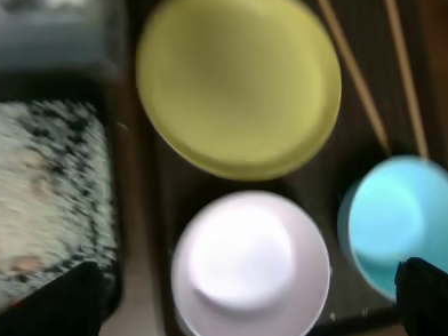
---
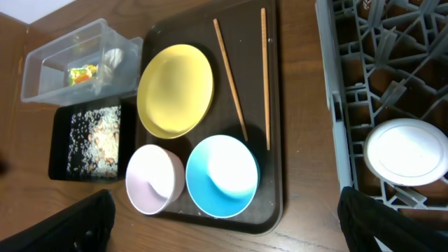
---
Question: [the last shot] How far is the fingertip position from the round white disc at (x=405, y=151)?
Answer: 18.4 cm.

